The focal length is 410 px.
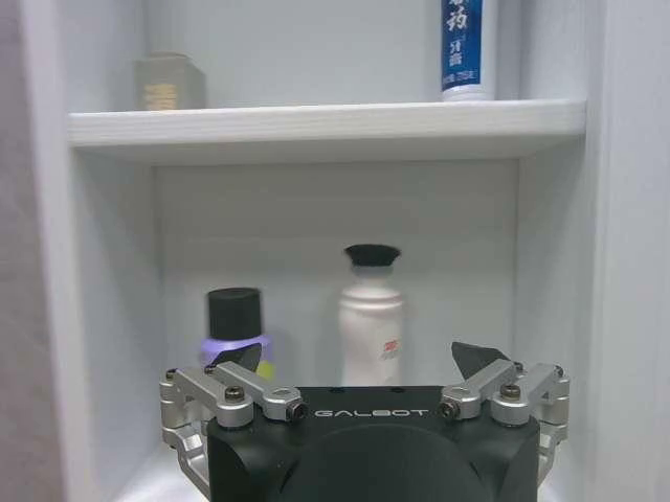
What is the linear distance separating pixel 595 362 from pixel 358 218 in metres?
0.159

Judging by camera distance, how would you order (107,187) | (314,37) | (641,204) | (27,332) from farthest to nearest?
(27,332)
(314,37)
(107,187)
(641,204)

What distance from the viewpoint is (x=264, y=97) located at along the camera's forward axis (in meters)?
0.274

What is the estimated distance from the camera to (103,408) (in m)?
0.218

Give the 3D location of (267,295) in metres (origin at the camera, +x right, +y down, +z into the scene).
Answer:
(-0.048, 0.028, 0.290)

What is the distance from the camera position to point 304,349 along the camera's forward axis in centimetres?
29.3

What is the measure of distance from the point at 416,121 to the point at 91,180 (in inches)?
6.58

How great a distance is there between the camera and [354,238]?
0.283m

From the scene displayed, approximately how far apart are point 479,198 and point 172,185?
21.1cm

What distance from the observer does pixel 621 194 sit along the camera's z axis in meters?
0.173

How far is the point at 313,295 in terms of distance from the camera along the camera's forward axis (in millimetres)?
287

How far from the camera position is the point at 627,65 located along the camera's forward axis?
6.49 inches

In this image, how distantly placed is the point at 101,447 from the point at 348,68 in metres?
0.265

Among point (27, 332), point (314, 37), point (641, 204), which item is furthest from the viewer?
point (27, 332)

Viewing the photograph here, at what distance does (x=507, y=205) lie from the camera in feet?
0.894

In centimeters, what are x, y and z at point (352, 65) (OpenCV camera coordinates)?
(1.1, -12.4, 26.8)

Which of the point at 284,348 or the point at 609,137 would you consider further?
the point at 284,348

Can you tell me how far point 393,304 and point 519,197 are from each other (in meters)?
0.113

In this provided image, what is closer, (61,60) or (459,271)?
(61,60)

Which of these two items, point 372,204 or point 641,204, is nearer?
point 641,204

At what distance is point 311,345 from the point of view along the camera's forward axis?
292mm

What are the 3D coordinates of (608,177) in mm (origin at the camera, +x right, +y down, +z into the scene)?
(117, -33, 174)

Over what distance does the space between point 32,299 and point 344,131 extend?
0.285 m
